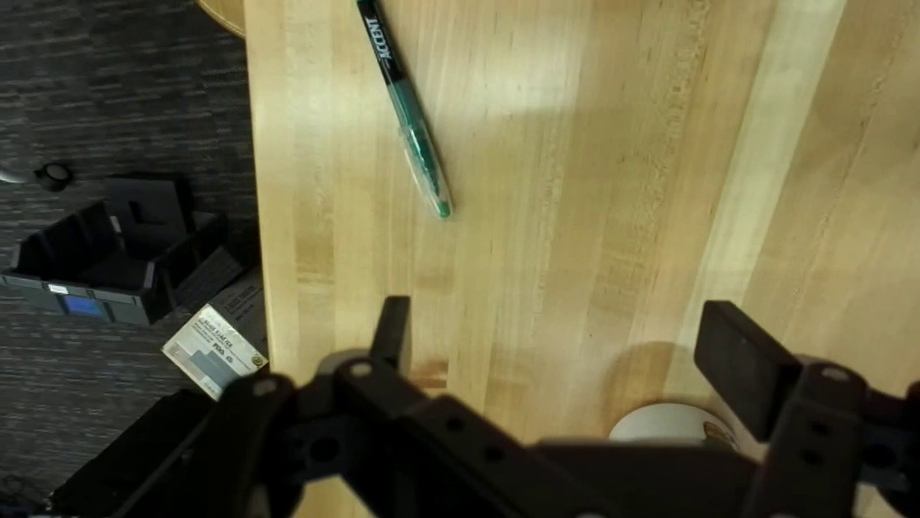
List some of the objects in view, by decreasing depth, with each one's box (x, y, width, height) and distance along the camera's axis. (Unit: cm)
- black plastic bin: [0, 173, 227, 151], 160.7 cm
- white cardboard box: [162, 268, 106, 132], 128.6 cm
- green highlighter pen: [357, 0, 95, 219], 28.3 cm

